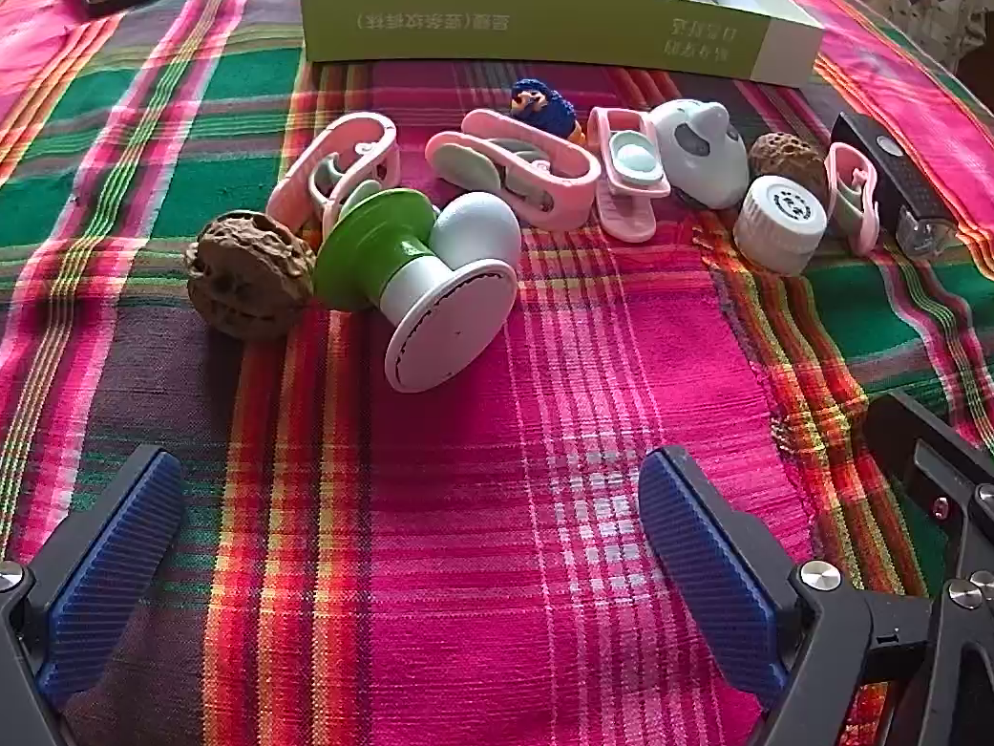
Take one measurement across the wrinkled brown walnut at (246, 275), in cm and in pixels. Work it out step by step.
Actual span ≈ 2.9 cm
Opposite edges: (197, 239), (298, 314)
Span in pixels = √((298 - 197)² + (314 - 239)²) = 126 px
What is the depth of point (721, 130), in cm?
16.6
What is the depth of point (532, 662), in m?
0.089
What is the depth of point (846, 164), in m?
0.173
